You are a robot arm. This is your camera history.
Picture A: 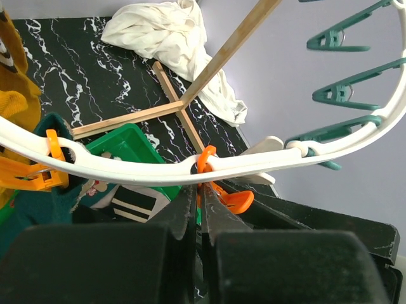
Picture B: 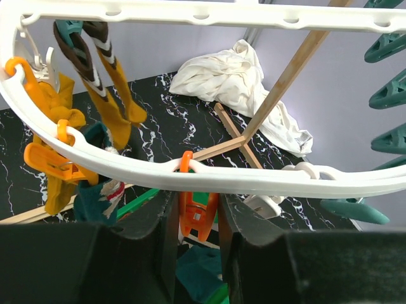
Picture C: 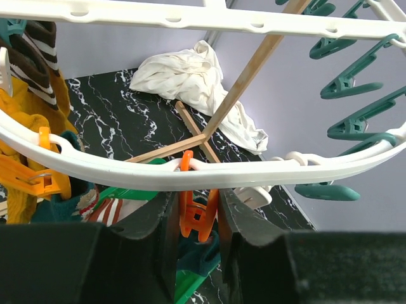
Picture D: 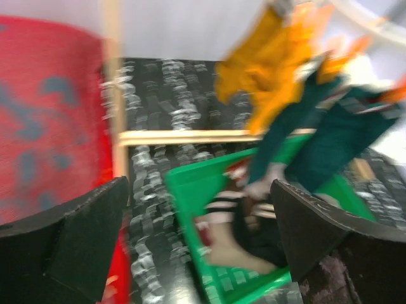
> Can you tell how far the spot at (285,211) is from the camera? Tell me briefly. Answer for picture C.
0.681 m or so.
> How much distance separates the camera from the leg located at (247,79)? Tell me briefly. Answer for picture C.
Around 0.485 m.
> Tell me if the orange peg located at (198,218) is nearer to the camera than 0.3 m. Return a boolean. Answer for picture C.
True
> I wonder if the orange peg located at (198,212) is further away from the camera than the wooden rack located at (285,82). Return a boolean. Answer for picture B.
False
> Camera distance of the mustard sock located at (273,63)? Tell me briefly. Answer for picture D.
Its depth is about 0.338 m.
